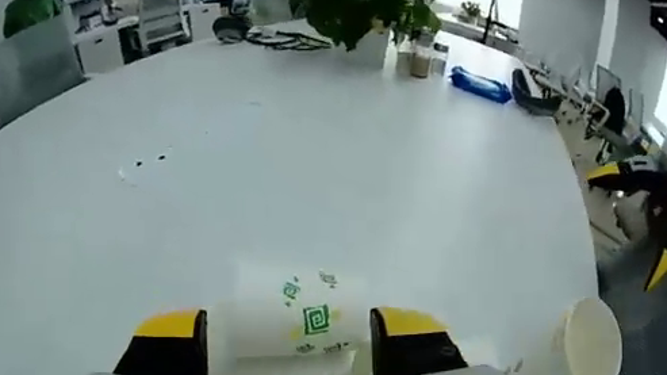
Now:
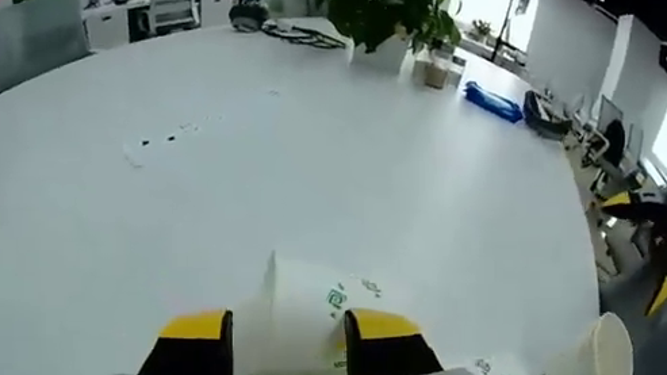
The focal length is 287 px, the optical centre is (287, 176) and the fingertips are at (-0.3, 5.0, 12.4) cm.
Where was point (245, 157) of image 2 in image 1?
[231, 168]
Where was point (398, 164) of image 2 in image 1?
[381, 159]
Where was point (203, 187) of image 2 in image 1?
[193, 201]
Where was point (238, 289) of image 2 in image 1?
[224, 294]
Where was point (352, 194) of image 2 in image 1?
[334, 194]
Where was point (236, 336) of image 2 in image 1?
[209, 334]
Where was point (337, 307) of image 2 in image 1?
[292, 297]
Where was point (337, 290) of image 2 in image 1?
[292, 283]
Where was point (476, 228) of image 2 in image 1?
[463, 215]
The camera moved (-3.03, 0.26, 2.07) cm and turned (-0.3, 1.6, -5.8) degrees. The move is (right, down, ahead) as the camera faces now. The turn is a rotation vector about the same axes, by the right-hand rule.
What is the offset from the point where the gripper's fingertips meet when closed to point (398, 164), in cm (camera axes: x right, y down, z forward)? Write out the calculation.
Match in image 1: (381, 159)
Lens distortion: too large to triangulate
Estimated depth ≈ 33.7 cm
Right of the camera ≈ 13.8 cm
Down from the camera ≈ -1.5 cm
From the fingertips = (right, down, depth) - fingertips = (13.8, -1.5, 33.7) - (-0.3, 5.0, 12.4) = (14.1, -6.5, 21.3) cm
If I closed now, would that point be between the fingertips? no
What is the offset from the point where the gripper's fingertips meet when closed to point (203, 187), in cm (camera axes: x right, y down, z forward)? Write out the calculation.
Match in image 1: (193, 201)
Lens distortion: too large to triangulate
Estimated depth ≈ 27.0 cm
Right of the camera ≈ -8.1 cm
Down from the camera ≈ 1.0 cm
From the fingertips = (right, down, depth) - fingertips = (-8.1, 1.0, 27.0) - (-0.3, 5.0, 12.4) = (-7.8, -4.0, 14.6) cm
If I closed now, would that point be between the fingertips? no
